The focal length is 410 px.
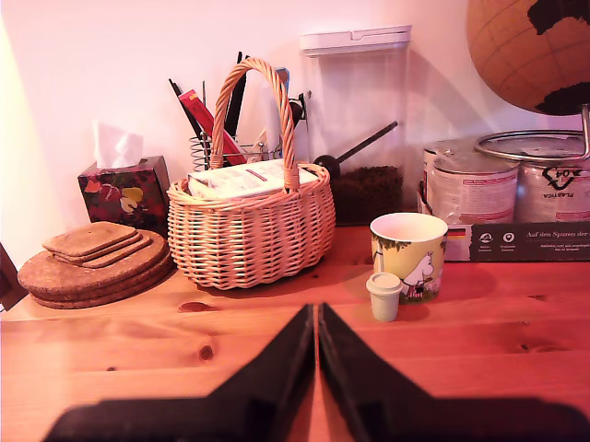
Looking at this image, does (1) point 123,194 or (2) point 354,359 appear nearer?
(2) point 354,359

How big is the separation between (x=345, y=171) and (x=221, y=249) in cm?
31.1

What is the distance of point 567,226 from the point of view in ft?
1.60

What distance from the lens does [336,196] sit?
0.67m

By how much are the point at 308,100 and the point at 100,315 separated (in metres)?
0.45

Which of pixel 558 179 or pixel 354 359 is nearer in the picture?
pixel 354 359

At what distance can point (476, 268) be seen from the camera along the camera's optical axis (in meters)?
0.50

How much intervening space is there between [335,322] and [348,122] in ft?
2.08

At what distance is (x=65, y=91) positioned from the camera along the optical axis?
2.370ft

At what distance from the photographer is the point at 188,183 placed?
0.54 metres

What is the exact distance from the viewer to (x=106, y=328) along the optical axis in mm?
456

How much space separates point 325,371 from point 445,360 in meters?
0.30

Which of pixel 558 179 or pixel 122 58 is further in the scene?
pixel 122 58

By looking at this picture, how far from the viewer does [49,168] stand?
0.78m

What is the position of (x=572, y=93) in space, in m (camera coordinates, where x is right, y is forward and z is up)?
(0.317, 0.481, 0.151)

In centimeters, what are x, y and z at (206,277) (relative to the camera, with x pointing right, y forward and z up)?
(-10.6, 48.8, -6.3)

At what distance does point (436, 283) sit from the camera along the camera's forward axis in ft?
1.44

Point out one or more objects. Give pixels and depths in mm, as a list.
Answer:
- floral tissue box [123,192]: 645 mm
